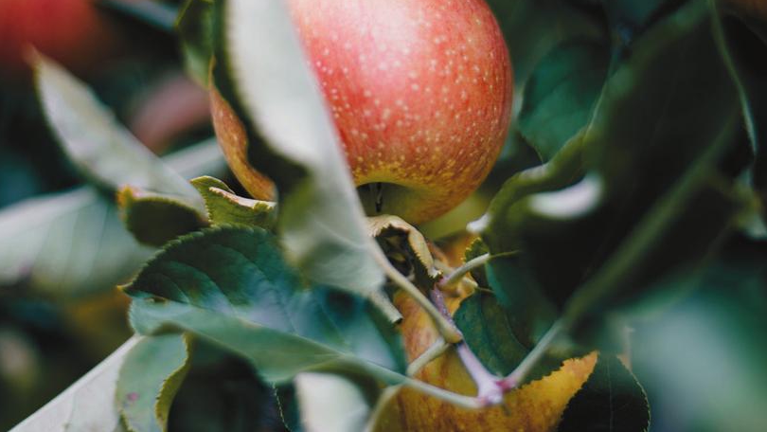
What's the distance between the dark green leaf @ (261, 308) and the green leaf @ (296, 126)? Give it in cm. The straight-line distance between the dark green leaf @ (261, 308) and the green leaf @ (296, 126) is 6.4 cm.
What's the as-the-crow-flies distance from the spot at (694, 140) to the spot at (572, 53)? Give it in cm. The distance from the spot at (694, 140) to the spot at (572, 53) is 15.9 cm.
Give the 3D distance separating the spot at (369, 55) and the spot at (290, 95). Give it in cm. Measured in 3D, the distance from the spot at (369, 55) to the spot at (290, 95) is 5.6 cm.
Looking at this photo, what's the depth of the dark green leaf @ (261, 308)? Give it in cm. The dark green leaf @ (261, 308) lies at roughly 33.3 cm from the camera.
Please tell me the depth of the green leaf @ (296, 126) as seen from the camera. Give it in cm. The picture puts the green leaf @ (296, 126) at a depth of 29.1 cm.
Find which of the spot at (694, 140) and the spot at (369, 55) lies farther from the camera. Of the two, the spot at (694, 140) and the spot at (369, 55), the farther is the spot at (369, 55).
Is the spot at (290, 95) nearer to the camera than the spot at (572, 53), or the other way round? Looking at the spot at (572, 53) and the spot at (290, 95), what sits nearer the lens is the spot at (290, 95).
